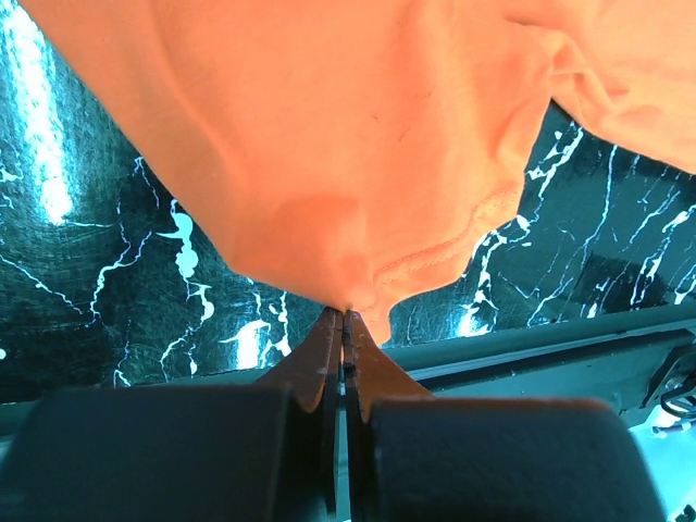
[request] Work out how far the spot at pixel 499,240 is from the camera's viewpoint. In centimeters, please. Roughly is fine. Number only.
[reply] 23
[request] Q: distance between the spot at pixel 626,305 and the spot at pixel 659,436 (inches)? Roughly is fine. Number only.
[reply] 11
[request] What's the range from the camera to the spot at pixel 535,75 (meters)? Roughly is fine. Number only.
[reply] 0.17
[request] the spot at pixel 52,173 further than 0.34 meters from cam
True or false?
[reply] false
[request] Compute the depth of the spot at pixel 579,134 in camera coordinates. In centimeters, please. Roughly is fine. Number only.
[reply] 22
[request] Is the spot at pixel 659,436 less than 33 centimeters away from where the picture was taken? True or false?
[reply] false
